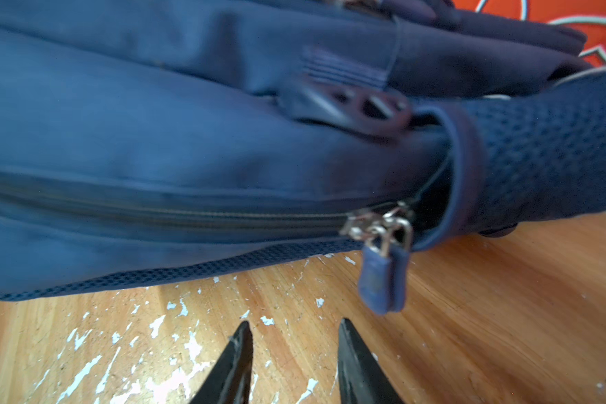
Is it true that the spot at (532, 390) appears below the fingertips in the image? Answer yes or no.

yes

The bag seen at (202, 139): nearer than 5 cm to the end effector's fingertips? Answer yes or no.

no

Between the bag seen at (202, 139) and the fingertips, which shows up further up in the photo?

the bag seen at (202, 139)

